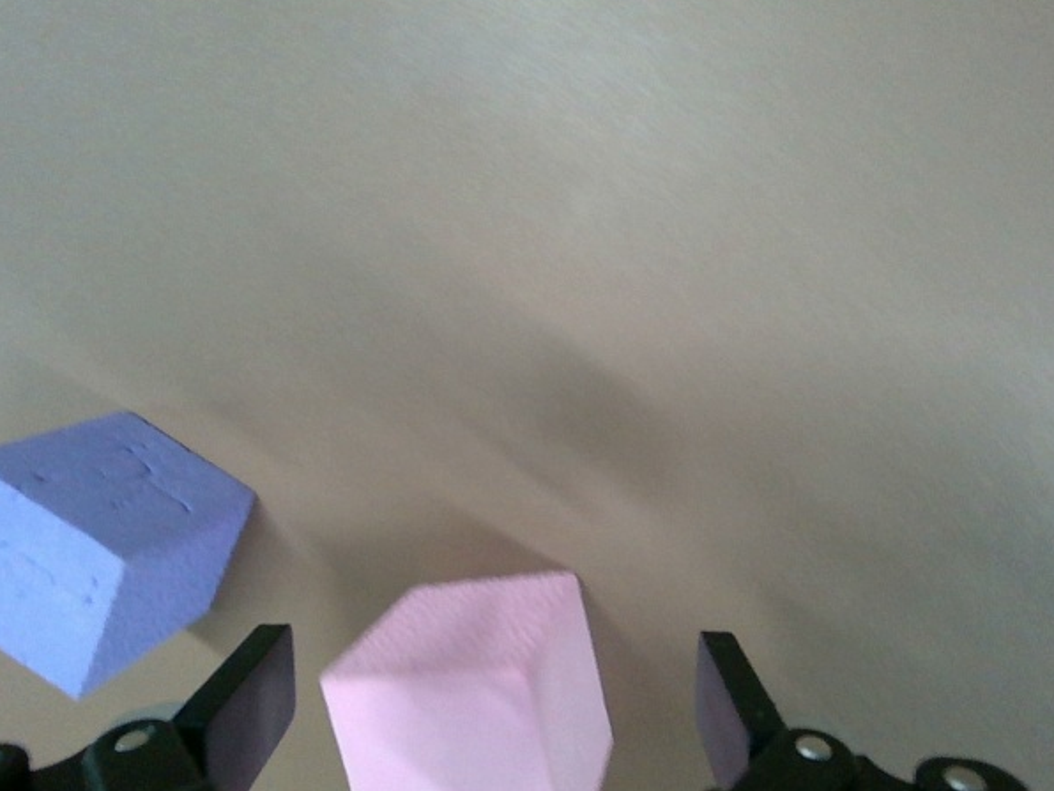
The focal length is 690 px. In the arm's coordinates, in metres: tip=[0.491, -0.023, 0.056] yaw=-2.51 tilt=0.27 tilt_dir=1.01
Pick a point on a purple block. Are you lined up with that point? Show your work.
Purple block: pixel (101, 549)
Spot straight below the gripper: (518, 627)
Gap right in the picture: about -0.117 m
Gap up in the picture: about 0.020 m
Picture right, in the arm's axes = (cos(yaw), sin(yaw)) = (cos(-2.51), sin(-2.51)) = (-0.807, -0.590)
Picture up, in the arm's axes = (-sin(yaw), cos(yaw)) = (0.590, -0.807)
Move = gap right * picture right + gap up * picture up = -0.117 * (-0.807, -0.590) + 0.020 * (0.590, -0.807) = (0.106, 0.053) m
Target = tip + move = (0.491, -0.023) + (0.106, 0.053) = (0.597, 0.030) m
Length of the move = sqrt(0.106^2 + 0.053^2) = 0.119 m
Lined up (within 0.02 m)? 0.119 >= 0.02, so no
